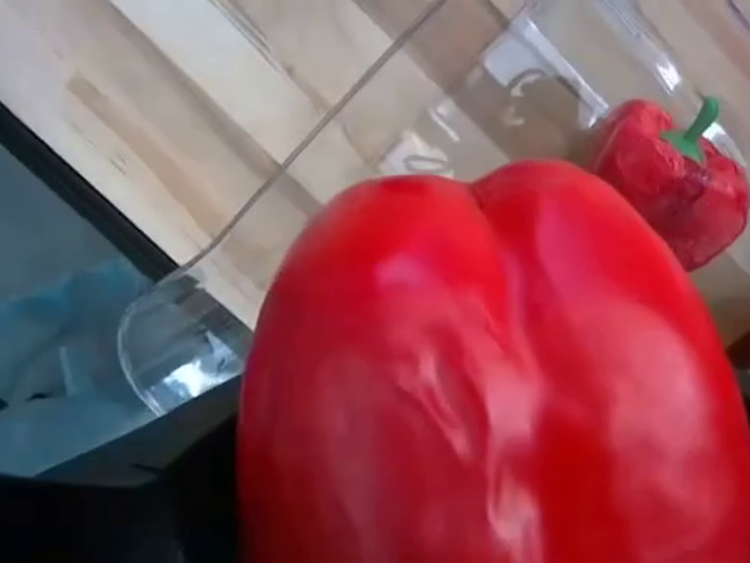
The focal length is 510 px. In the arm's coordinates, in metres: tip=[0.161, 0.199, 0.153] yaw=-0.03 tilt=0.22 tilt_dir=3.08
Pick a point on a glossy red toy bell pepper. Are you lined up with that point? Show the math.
Glossy red toy bell pepper: pixel (499, 360)
Where the gripper would land: (534, 211)
Gap right in the image ≈ 0.005 m (measured in the arm's xy plane; from this camera angle, the point appears left of the landing spot)
Gap up in the image ≈ 0.024 m (measured in the arm's xy plane; from this camera angle, the point appears below the landing spot)
Image right, in the arm's axes = (cos(yaw), sin(yaw)) = (cos(-0.03), sin(-0.03)) = (1.000, -0.030)
Image up, in the arm's axes = (-sin(yaw), cos(yaw)) = (0.030, 1.000)
Move = gap right × image right + gap up × image up = 0.005 × (1.000, -0.030) + 0.024 × (0.030, 1.000) = (0.006, 0.024) m
New position = tip + move = (0.161, 0.199) + (0.006, 0.024) = (0.167, 0.223) m
Length of the move = √(0.006² + 0.024²) = 0.025 m
Lined up (within 0.02 m)? 0.025 ≥ 0.02, so no
